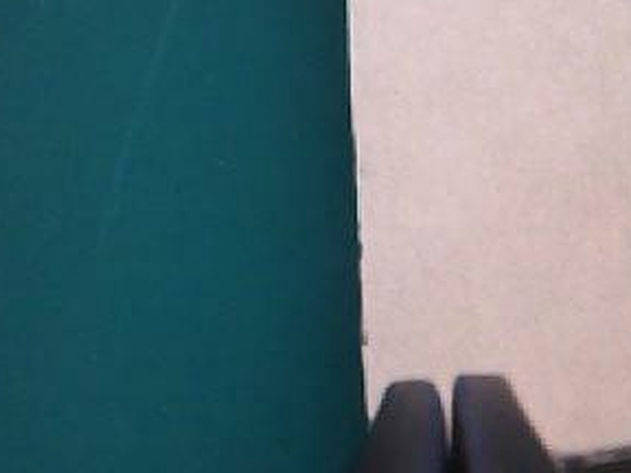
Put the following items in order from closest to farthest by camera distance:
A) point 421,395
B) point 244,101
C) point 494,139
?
point 421,395
point 494,139
point 244,101

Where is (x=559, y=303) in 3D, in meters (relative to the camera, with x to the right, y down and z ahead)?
(0.050, 0.014, 0.218)

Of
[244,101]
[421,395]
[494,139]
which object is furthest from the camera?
[244,101]

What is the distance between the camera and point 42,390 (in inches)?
10.33

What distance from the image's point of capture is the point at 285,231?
0.255 m

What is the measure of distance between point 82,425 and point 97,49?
0.323 ft

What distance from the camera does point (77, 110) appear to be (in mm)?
286

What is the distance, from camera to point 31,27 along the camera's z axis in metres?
0.301

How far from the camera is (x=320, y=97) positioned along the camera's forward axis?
0.263m

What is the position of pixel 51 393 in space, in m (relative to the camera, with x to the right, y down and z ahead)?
(-0.060, 0.036, 0.262)

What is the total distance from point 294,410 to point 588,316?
6.7 cm

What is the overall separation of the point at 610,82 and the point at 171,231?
110 mm

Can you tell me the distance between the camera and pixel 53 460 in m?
0.256

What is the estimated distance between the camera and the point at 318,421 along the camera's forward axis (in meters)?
0.237

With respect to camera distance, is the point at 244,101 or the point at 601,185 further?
the point at 244,101

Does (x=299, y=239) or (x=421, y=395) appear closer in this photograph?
(x=421, y=395)

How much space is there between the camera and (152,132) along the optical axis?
10.88 inches

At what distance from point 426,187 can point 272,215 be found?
6.0 cm

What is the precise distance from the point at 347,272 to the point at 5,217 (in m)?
0.092

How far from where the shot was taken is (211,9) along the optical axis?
283 mm

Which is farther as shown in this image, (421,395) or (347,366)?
(347,366)

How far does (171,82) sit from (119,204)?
0.112 ft

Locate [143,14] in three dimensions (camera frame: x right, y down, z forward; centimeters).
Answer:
(-4.5, -5.9, 29.0)
